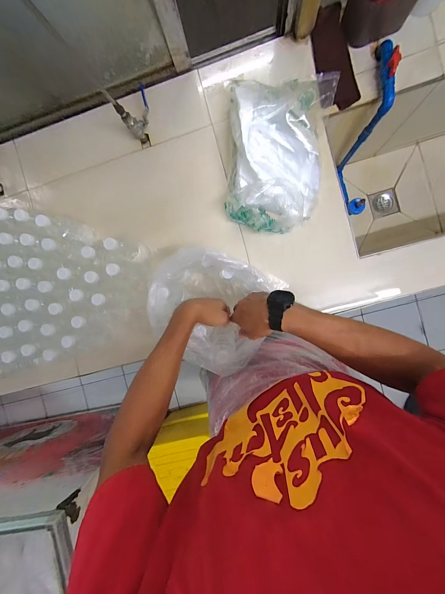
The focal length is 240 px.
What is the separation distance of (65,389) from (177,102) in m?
1.760

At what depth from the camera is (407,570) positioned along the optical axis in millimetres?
142

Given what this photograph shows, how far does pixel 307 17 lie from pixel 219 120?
30.0cm

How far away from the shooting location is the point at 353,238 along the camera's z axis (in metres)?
0.668

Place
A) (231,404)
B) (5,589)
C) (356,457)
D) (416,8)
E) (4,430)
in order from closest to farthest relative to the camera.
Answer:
(356,457) → (231,404) → (416,8) → (5,589) → (4,430)

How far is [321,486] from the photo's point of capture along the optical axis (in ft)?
0.710

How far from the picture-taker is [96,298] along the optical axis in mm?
559

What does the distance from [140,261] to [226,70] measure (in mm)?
591

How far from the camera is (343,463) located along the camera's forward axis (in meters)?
0.225

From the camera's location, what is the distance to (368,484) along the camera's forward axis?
0.197 metres

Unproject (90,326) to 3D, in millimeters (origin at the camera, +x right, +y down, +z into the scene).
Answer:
(-358, 80, 661)

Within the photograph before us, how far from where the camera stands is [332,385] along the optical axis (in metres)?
0.335

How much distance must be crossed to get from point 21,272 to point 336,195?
83.4 cm

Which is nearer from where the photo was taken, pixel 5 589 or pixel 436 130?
pixel 5 589

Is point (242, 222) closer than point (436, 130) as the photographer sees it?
Yes

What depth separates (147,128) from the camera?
0.716 m

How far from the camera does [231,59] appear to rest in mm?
686

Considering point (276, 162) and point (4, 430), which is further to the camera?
point (4, 430)

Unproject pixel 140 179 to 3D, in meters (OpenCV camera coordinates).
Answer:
(-0.246, -0.351, 0.727)

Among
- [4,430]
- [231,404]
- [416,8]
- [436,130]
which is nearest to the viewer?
[231,404]

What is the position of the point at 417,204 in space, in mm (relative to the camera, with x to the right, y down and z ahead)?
(797, -379, 993)

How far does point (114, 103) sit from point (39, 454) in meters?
1.449
